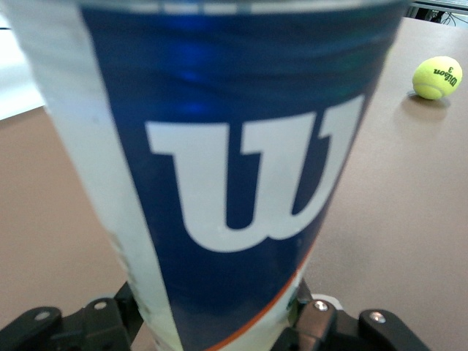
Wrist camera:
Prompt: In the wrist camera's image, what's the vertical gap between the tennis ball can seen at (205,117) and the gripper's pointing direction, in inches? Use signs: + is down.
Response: -3.3

